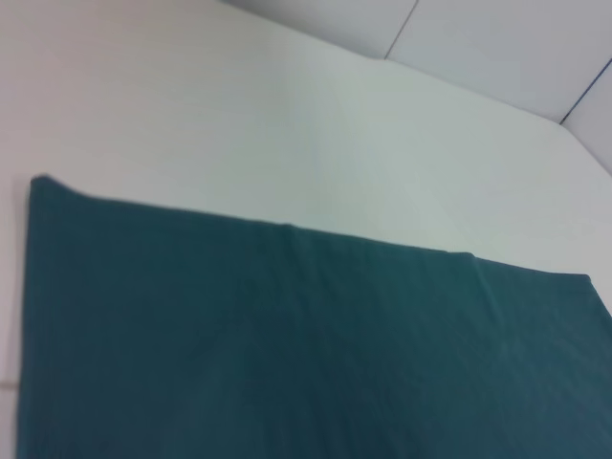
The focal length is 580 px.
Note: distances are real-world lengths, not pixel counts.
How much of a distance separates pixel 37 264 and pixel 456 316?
312 millimetres

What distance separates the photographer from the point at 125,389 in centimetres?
29.8

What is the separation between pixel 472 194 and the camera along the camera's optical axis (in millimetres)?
661

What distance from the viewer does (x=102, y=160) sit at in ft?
1.381

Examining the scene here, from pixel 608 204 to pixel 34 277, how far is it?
782 millimetres

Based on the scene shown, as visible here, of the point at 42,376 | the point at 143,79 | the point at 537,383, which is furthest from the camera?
the point at 143,79

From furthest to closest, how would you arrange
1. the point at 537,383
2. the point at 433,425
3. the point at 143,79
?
the point at 143,79 > the point at 537,383 > the point at 433,425

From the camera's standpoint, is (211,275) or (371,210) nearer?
(211,275)

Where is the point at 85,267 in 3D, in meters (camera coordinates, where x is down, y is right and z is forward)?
(0.020, -0.125, 0.341)

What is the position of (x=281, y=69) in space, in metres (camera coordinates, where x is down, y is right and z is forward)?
(-0.190, -0.021, 0.676)

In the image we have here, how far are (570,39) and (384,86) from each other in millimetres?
352

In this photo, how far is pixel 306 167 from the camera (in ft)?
1.774

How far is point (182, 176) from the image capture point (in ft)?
1.471

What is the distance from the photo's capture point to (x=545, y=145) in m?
0.903

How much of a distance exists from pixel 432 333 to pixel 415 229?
13.3 cm

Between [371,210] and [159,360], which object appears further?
[371,210]

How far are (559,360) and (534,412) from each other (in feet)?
0.274

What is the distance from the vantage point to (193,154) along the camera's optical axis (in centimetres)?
47.6

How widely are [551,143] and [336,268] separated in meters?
0.623

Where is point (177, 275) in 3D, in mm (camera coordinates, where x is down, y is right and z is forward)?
(27, -78, 369)

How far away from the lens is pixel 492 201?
671 millimetres

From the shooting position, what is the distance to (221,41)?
658 mm
